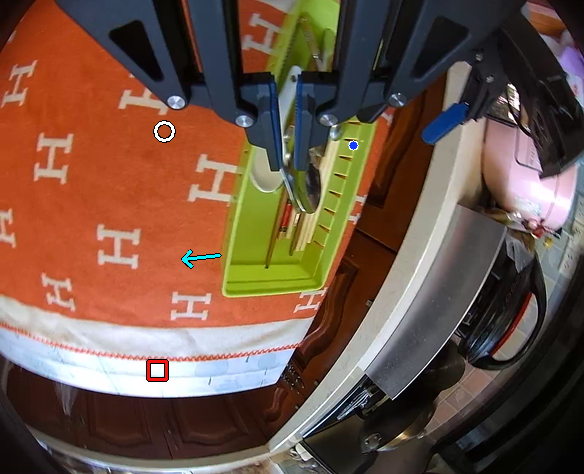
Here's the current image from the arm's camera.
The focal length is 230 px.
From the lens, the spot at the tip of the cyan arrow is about 208 millimeters away.
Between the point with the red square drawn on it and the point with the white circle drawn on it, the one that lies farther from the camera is the point with the red square drawn on it.
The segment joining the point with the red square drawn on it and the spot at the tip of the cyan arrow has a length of 217 millimeters.
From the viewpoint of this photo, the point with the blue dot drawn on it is 221 millimeters away.
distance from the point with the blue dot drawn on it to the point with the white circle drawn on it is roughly 185 millimeters
